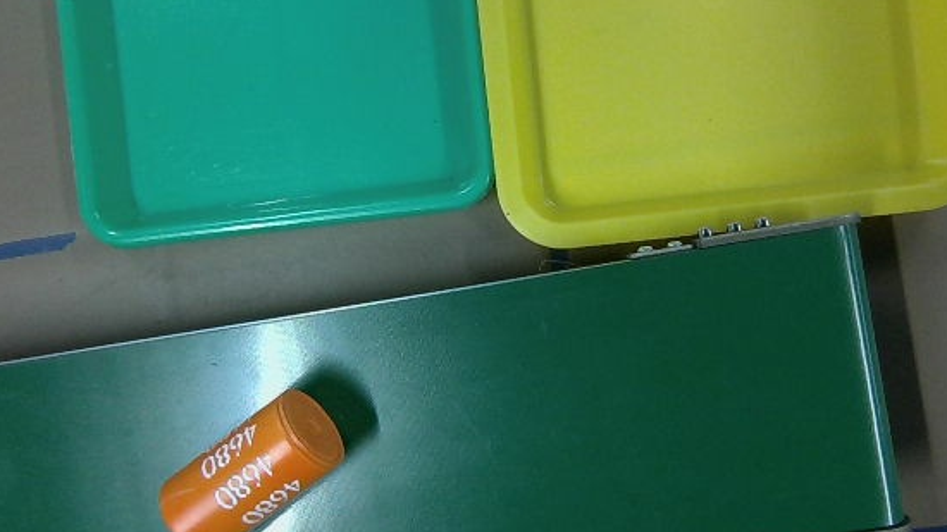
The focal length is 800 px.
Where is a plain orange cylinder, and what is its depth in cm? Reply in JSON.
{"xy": [253, 472], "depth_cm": 39.8}
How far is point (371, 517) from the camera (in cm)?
41.9
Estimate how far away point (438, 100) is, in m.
0.478
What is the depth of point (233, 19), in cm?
48.8
